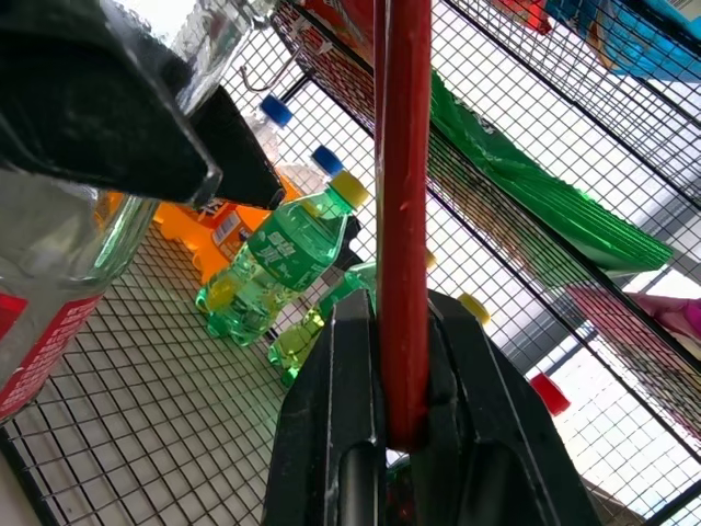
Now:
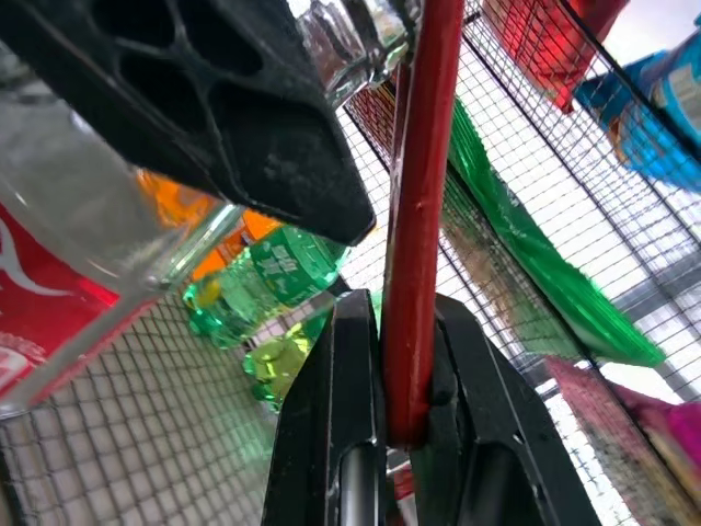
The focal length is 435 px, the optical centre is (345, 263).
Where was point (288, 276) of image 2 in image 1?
[289, 260]
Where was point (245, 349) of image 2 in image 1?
[268, 340]
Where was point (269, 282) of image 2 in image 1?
[272, 270]
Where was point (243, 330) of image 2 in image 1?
[260, 323]
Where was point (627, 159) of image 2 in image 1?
[613, 63]
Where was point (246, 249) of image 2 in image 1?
[245, 243]
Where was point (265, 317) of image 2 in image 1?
[278, 305]
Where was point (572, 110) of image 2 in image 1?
[549, 28]
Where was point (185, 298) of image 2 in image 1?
[197, 303]
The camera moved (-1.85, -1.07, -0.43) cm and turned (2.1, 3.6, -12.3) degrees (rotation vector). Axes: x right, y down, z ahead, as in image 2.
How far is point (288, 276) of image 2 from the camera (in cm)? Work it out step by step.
In image 1: (289, 260)
Lens distortion: small
Without the rotation = (289, 260) rotated by (-2.1, -3.6, 12.3) degrees = (261, 261)
Parallax in x = 261 − 288 = -27 px
Pixels from centre = 261 − 345 = -84 px
Depth = (focal length × move right − pixels from centre × move ahead) ÷ parallax = (435 × (-1.85) − (-84) × (-0.43)) ÷ (-27) = (-804.75 − 36.12) ÷ (-27) = -840.87 ÷ (-27) = 31.1 cm
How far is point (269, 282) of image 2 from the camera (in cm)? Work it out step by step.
In image 1: (272, 270)
Lens distortion: small
Without the rotation = (272, 270) rotated by (-2.1, -3.6, 12.3) degrees = (242, 267)
Parallax in x = 242 − 269 = -27 px
Pixels from centre = 242 − 345 = -103 px
Depth = (focal length × move right − pixels from centre × move ahead) ÷ parallax = (435 × (-1.85) − (-103) × (-0.43)) ÷ (-27) = (-804.75 − 44.29) ÷ (-27) = -849.04 ÷ (-27) = 31.4 cm
